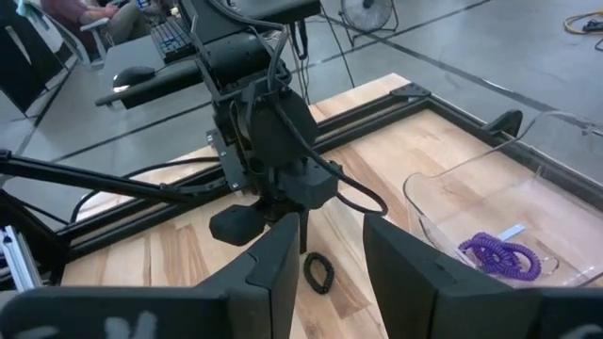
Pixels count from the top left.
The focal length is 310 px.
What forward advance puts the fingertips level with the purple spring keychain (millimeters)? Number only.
204
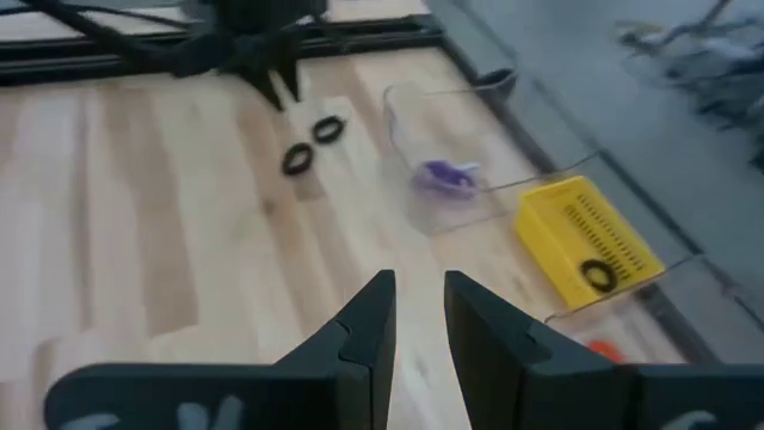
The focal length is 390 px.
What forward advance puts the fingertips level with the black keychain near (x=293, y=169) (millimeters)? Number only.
393
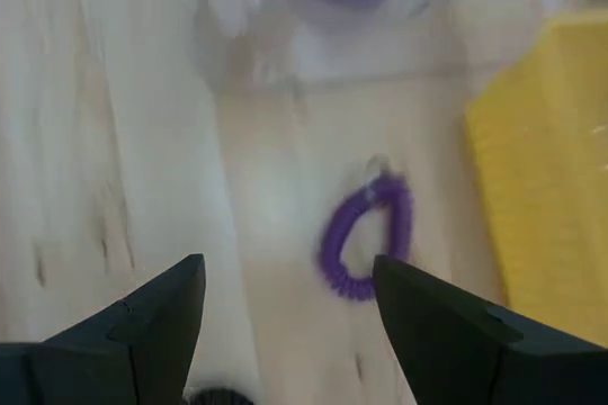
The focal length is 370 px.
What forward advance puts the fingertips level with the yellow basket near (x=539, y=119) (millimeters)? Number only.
39
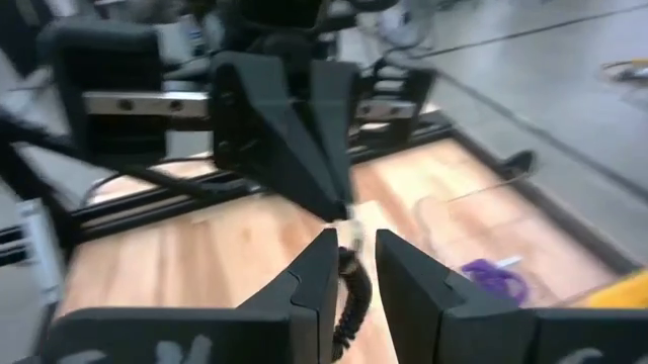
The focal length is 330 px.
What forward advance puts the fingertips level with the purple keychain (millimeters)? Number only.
248
